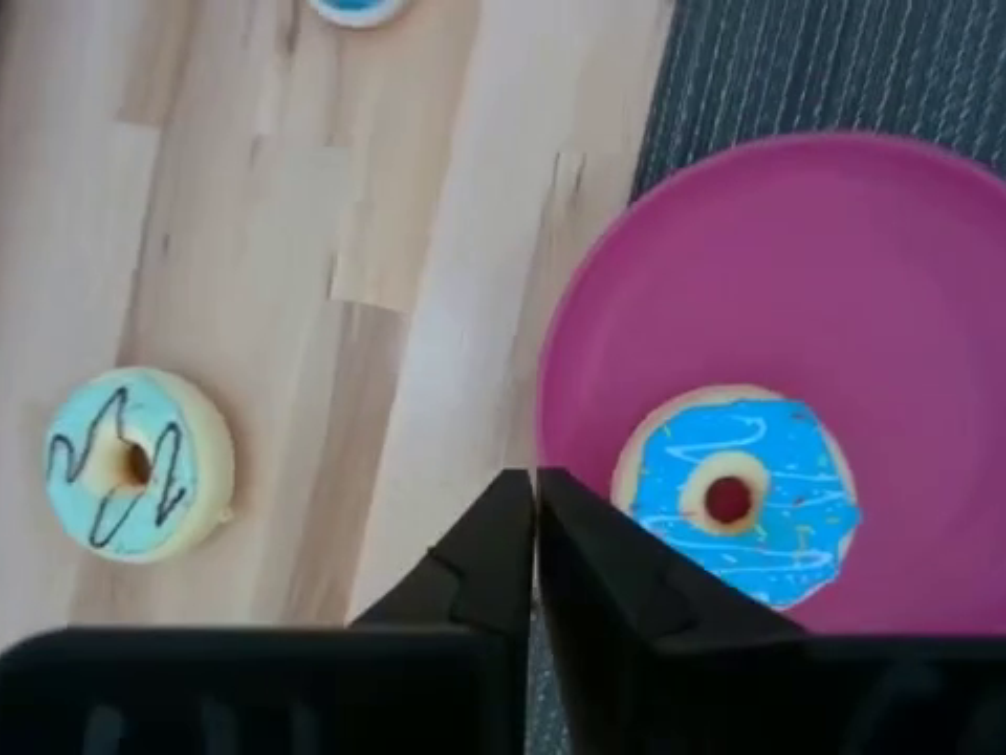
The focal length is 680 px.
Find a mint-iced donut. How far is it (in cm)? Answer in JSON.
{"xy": [137, 439], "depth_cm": 27.1}
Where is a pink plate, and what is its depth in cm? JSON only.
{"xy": [835, 271], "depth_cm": 24.6}
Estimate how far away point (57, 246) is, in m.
0.30
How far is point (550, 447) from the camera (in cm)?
25.5
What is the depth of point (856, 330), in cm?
24.7
